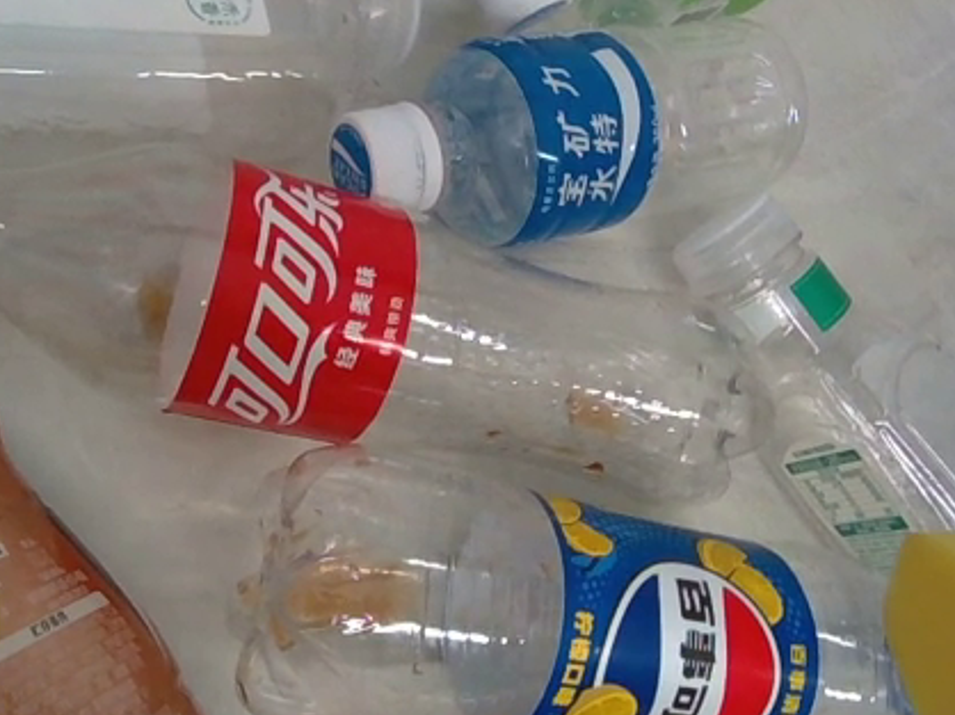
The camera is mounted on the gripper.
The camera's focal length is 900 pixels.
Moving the blue-labelled cola bottle at (672, 631) horizontally to reach the red-labelled bottle at (286, 298): right or left?
Answer: left
To be placed on the blue-labelled cola bottle at (672, 631), does the red-labelled bottle at (286, 298) have to go down or up in the frame?
Answer: down
